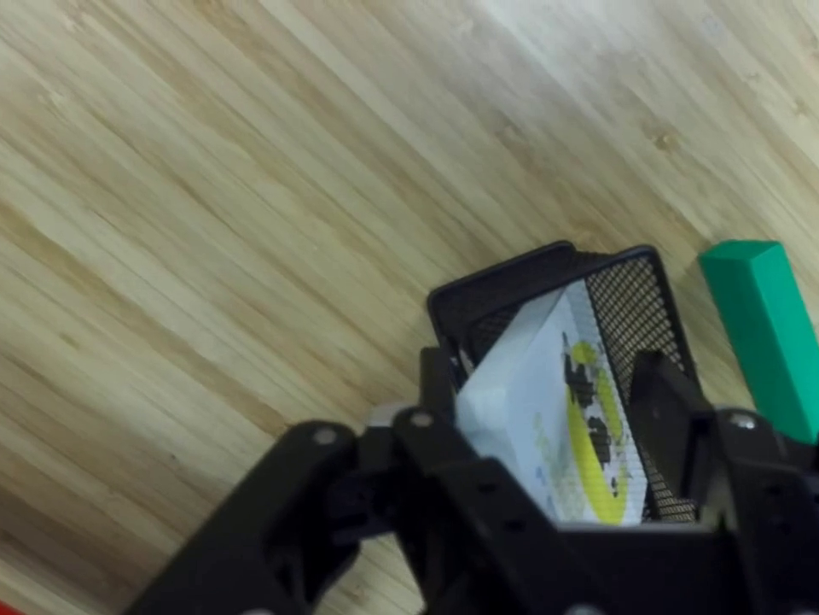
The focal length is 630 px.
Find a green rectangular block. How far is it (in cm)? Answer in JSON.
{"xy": [746, 267], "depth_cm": 21.9}
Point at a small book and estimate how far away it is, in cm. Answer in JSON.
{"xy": [542, 419], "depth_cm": 15.9}
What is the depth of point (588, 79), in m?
0.22
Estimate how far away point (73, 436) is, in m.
0.20
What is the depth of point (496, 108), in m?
0.22
